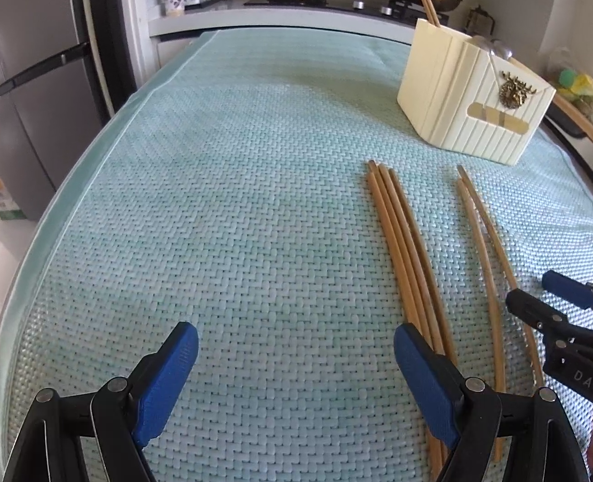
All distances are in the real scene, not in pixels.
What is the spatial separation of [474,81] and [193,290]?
0.970 feet

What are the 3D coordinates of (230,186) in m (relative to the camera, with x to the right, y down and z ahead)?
(-0.050, -0.041, 0.209)

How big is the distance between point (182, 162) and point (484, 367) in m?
0.28

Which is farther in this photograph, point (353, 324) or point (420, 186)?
point (420, 186)

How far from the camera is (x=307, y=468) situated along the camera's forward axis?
0.10m

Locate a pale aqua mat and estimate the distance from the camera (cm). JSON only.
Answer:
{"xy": [228, 231], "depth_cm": 18.3}

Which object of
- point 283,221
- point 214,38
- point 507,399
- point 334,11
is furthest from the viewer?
point 334,11

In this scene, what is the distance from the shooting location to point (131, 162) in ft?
0.73

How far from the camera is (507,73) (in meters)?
0.18

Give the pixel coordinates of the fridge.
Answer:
(22,83)

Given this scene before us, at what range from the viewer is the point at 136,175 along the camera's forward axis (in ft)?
0.70

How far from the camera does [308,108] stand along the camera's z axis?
295 mm

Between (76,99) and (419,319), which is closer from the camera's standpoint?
(419,319)

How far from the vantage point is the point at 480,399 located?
2.36 inches

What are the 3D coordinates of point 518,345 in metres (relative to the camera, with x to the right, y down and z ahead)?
(0.154, 0.070, 0.141)

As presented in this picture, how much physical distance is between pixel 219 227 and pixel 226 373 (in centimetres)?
9.5

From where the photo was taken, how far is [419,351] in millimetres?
92

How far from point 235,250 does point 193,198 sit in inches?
2.35

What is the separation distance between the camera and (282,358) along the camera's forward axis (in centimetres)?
13.7
